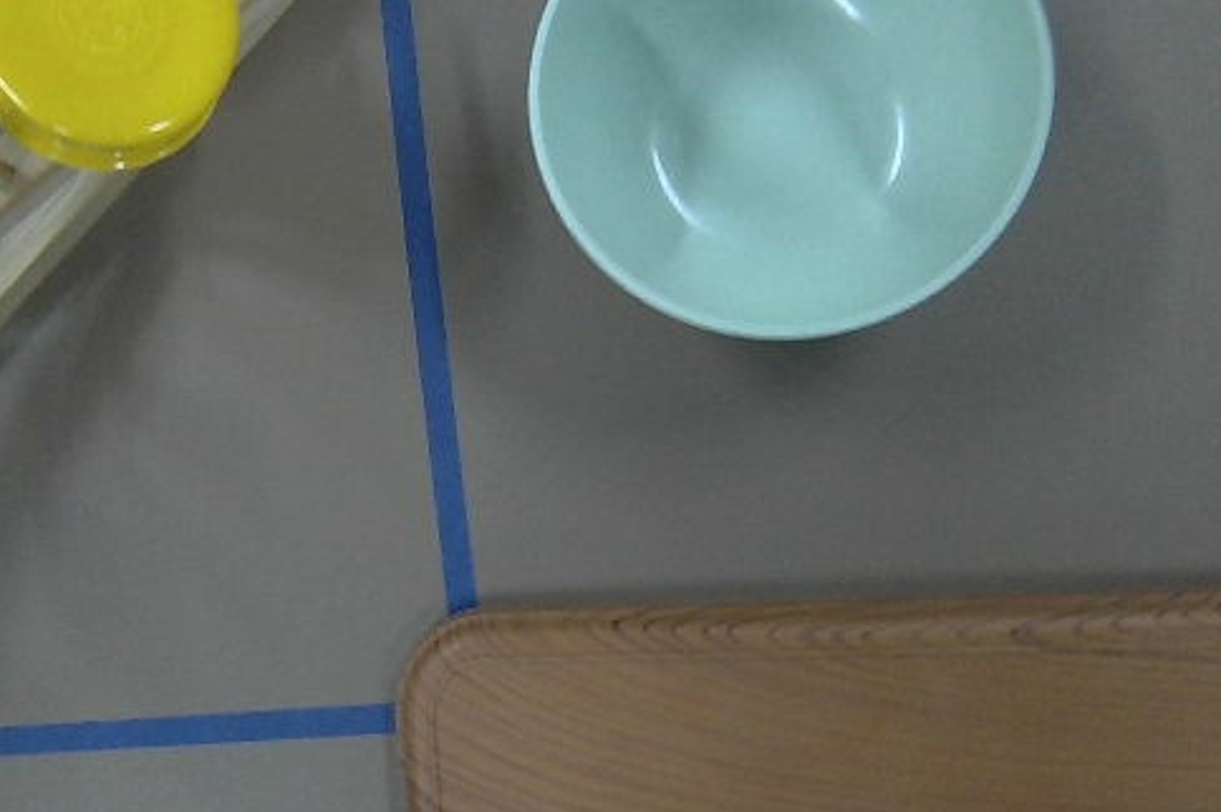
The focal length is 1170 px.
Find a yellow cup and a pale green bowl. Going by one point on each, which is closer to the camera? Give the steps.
Yellow cup: at (104, 13), depth: about 29.1 cm
Pale green bowl: at (793, 81), depth: about 35.9 cm
Compare the depths: 29.1 < 35.9
Answer: yellow cup
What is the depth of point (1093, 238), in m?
0.346
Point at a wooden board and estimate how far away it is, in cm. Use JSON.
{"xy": [927, 793], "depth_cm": 33.9}
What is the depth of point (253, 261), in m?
0.391
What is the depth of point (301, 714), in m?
0.384
